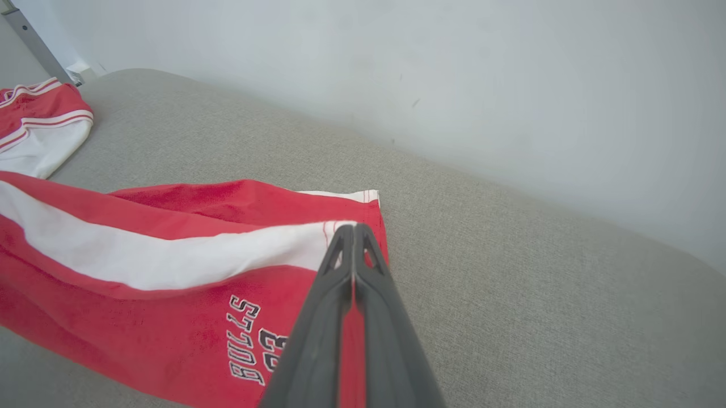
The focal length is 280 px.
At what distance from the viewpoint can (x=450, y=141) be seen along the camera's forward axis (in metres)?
0.493

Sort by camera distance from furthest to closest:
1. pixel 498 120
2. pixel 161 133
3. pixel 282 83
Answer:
pixel 282 83
pixel 498 120
pixel 161 133

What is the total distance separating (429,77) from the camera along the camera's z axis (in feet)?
1.422

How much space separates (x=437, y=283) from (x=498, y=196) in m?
0.157

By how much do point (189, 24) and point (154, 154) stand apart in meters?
0.417

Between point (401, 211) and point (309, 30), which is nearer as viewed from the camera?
point (401, 211)

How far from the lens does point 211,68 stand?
2.095 ft

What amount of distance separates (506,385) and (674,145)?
1.288 ft

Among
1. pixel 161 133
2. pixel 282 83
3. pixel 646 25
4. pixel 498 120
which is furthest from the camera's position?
pixel 282 83

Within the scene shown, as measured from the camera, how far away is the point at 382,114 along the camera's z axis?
518 millimetres

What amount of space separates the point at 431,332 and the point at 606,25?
389mm

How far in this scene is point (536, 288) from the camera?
26.5 cm

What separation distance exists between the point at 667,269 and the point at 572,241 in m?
0.111

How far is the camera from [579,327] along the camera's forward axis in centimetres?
24.5

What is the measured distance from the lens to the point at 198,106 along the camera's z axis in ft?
1.430

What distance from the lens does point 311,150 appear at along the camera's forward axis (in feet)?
1.238

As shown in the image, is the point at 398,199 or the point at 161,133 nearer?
the point at 398,199

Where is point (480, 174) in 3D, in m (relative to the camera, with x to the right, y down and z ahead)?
(0.215, -0.095, 0.512)

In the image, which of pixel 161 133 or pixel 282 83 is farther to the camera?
pixel 282 83

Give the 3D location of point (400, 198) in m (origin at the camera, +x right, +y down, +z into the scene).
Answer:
(0.043, -0.033, 0.328)

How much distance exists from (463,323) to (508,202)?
0.583 ft

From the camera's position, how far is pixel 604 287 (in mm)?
272

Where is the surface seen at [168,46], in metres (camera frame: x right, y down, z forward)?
(-0.471, -0.433, 0.651)
